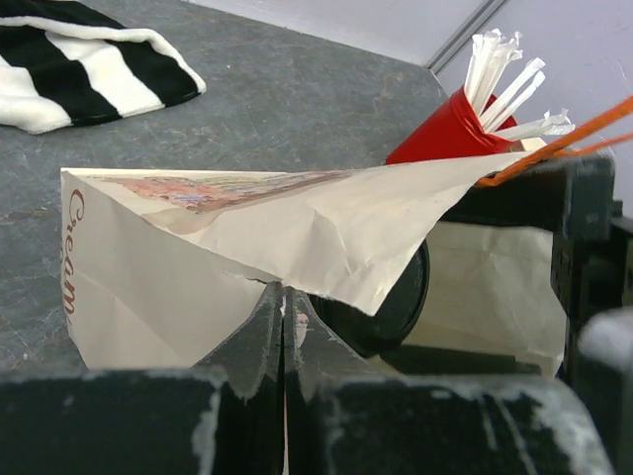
is the surface at 158,235 closer than 460 mm to the camera yes
500 mm: is the surface at 56,218 farther than that from the camera? no
300 mm: is the surface at 174,64 farther than that from the camera? yes
Judge whether the surface at 190,32 lies more than 300 mm away from the camera. yes
From the camera, how far is the surface at 207,163? about 467 mm
Estimate depth: the surface at 498,113. about 597 mm
